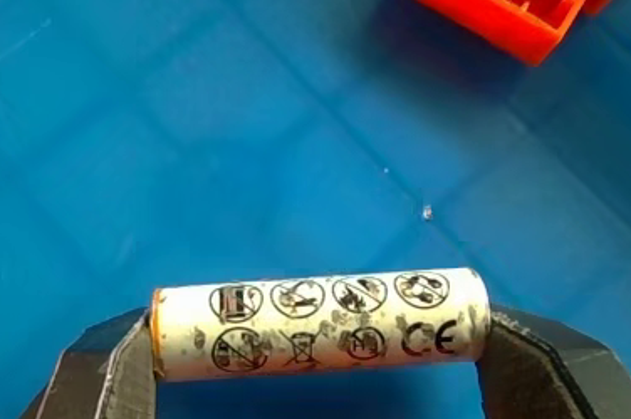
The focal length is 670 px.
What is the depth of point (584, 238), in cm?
11.3
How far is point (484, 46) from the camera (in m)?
0.12
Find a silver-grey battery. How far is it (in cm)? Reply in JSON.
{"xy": [319, 324], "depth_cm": 9.4}
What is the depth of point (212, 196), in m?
0.11
